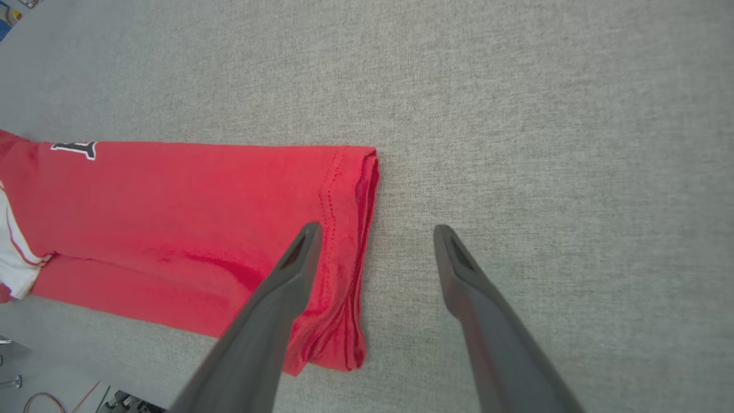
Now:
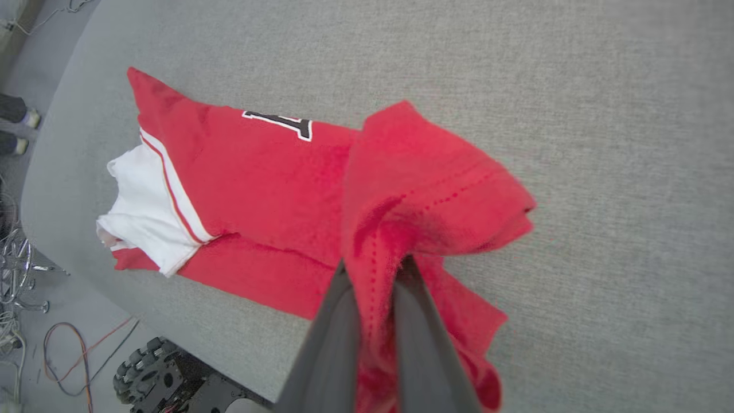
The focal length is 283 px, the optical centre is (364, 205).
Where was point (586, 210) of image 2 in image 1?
[441, 160]
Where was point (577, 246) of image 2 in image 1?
[438, 197]
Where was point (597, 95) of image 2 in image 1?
[434, 42]
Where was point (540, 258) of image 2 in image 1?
[408, 217]
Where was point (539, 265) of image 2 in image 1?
[408, 225]
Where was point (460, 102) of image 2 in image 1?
[314, 79]
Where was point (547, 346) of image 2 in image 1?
[431, 306]
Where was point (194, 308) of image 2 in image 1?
[112, 348]
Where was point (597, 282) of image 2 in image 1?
[463, 229]
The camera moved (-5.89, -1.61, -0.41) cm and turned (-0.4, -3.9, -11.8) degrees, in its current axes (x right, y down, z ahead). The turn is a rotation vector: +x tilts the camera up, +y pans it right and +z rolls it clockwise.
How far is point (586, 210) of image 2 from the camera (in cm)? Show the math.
In image 1: (441, 160)
Lens distortion: small
Corrected for the turn = (441, 160) rotated by (0.4, 3.9, 11.8) degrees = (470, 176)
Parallax in x = 470 - 586 = -116 px
Pixels from centre = 470 - 364 = 106 px
Depth = (focal length * move right - pixels from centre * move ahead) / parallax = (283 * (-5.89) - 106 * (-0.41)) / (-116) = (-1666.87 - (-43.46)) / (-116) = -1623.41 / (-116) = 14.0 cm
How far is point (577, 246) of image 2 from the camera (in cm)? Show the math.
In image 1: (438, 197)
Lens distortion: small
Corrected for the turn = (438, 197) rotated by (0.4, 3.9, 11.8) degrees = (459, 212)
Parallax in x = 459 - 577 = -118 px
Pixels from centre = 459 - 364 = 95 px
Depth = (focal length * move right - pixels from centre * move ahead) / parallax = (283 * (-5.89) - 95 * (-0.41)) / (-118) = (-1666.87 - (-38.95)) / (-118) = -1627.92 / (-118) = 13.8 cm
